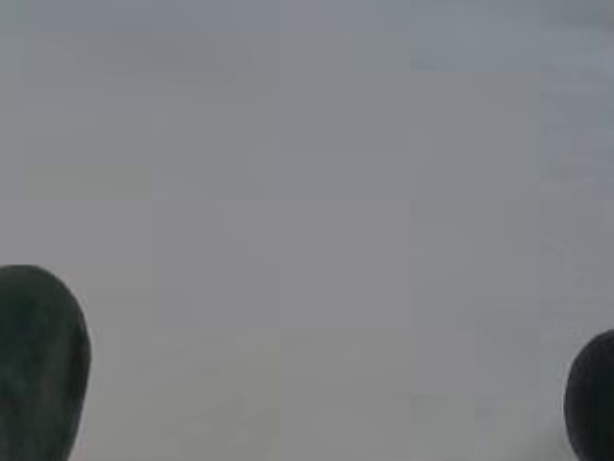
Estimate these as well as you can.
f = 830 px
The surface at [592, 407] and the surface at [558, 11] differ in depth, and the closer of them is the surface at [592, 407].
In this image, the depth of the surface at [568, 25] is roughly 0.20 m.
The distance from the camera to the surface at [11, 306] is 0.09 m.
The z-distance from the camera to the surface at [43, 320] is 0.09 m.
